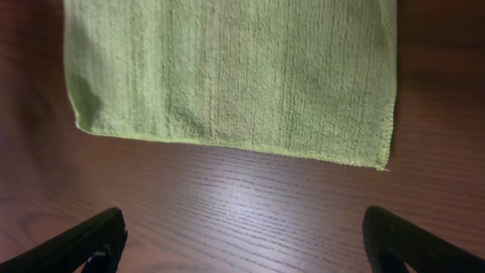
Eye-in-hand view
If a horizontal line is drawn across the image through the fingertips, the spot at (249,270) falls below it.
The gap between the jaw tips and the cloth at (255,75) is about 5 inches.
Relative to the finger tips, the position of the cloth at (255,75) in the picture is higher.
